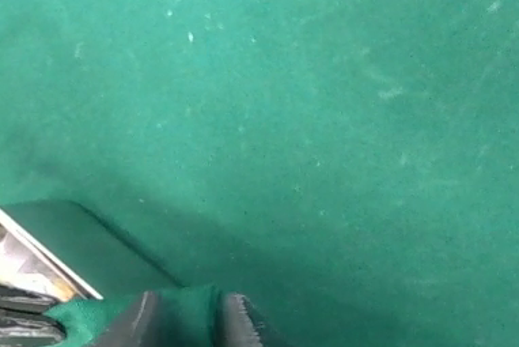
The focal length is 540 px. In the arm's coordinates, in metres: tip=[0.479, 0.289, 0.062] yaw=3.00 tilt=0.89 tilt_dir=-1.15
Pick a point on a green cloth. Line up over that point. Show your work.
Green cloth: pixel (343, 112)
Going straight down, the gripper lands at: (190, 304)
Offset right in the picture ~ 0.029 m
Offset up in the picture ~ 0.054 m
Picture right, in the arm's axes = (cos(yaw), sin(yaw)) = (cos(3.00), sin(3.00)) = (-0.990, 0.141)
Picture up, in the arm's axes = (-sin(yaw), cos(yaw)) = (-0.141, -0.990)
Move = offset right * picture right + offset up * picture up = 0.029 * (-0.990, 0.141) + 0.054 * (-0.141, -0.990) = (-0.036, -0.049) m
New position = tip + move = (0.479, 0.289) + (-0.036, -0.049) = (0.443, 0.240) m
Distance to move = sqrt((-0.036)**2 + (-0.049)**2) = 0.061 m
Lined up to begin with (within 0.02 m)? 0.061 >= 0.02, so no
